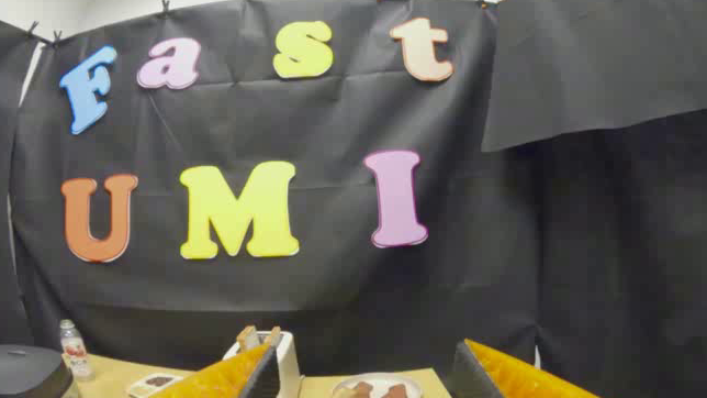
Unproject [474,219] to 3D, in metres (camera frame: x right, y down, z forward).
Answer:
(0.368, 0.068, 1.028)

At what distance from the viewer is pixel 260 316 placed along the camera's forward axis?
954 mm

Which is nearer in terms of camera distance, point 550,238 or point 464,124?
point 550,238

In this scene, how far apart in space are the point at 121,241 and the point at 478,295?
3.706 feet

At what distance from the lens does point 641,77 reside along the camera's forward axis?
55.6 centimetres

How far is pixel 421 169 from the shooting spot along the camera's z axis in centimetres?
104.8

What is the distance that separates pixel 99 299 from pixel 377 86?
1.21 meters

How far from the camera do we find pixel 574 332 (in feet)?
2.61

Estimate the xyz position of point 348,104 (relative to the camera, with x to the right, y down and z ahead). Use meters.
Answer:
(-0.017, -0.339, 1.090)

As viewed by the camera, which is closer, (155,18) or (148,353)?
(148,353)

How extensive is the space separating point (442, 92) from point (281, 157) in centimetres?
57.5

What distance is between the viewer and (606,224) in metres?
0.73

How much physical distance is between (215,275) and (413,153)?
0.72 meters

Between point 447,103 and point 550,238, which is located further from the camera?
point 447,103

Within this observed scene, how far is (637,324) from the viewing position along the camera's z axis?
0.59 m

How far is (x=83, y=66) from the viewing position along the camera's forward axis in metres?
0.99

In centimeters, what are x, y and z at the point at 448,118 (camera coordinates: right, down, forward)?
(29.9, -29.2, 106.8)

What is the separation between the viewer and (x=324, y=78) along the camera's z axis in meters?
1.11

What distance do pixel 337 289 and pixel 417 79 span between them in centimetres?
80.4

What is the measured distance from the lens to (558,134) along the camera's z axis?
0.83 meters

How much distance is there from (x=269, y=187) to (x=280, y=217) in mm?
107
